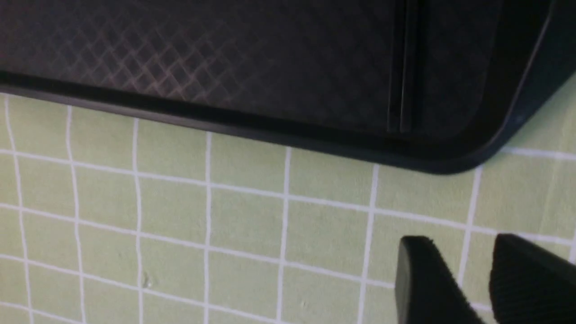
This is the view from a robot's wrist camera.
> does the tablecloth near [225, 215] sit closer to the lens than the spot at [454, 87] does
No.
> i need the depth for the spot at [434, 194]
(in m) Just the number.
0.204
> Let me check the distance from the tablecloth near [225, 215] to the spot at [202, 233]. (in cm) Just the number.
2.0
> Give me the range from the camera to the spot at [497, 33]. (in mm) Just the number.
178
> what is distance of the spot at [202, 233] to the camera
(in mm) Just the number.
246
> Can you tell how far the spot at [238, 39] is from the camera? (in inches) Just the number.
8.3
